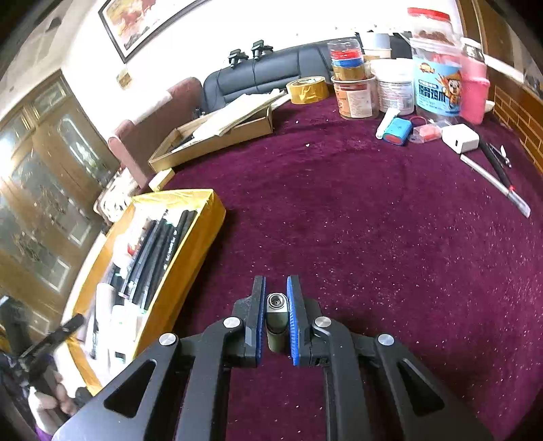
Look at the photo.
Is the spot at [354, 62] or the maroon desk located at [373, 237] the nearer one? the maroon desk located at [373, 237]
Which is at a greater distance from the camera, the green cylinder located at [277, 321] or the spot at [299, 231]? the spot at [299, 231]
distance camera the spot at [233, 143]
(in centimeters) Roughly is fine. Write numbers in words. thirty-nine centimetres
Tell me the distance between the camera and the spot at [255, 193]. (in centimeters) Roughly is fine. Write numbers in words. twenty-nine centimetres
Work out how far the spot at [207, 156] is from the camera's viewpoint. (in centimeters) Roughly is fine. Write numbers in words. forty-two centimetres
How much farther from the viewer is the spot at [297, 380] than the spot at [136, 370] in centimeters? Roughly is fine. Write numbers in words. nine centimetres
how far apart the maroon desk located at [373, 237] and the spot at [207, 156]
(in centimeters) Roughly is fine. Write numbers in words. thirty-eight centimetres
